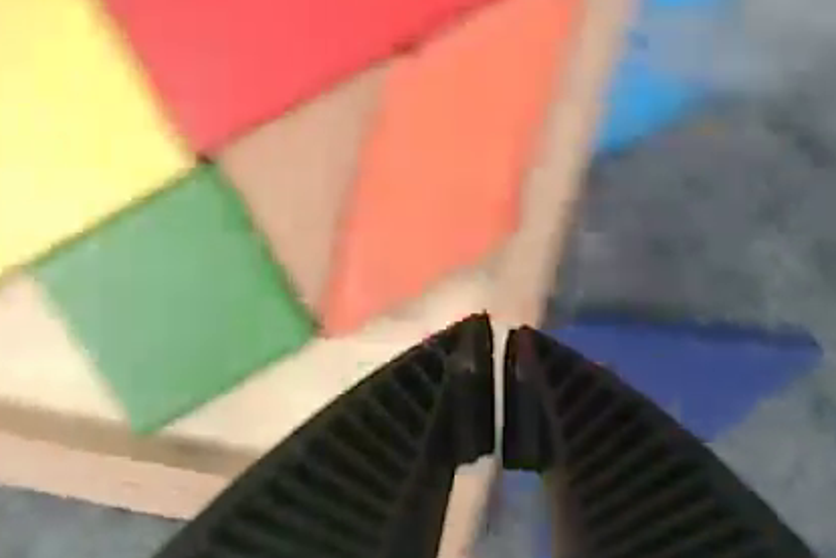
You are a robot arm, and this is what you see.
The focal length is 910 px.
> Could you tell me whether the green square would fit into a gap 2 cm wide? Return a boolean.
False
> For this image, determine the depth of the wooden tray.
15.6 cm.
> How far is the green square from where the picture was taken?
15.4 cm.
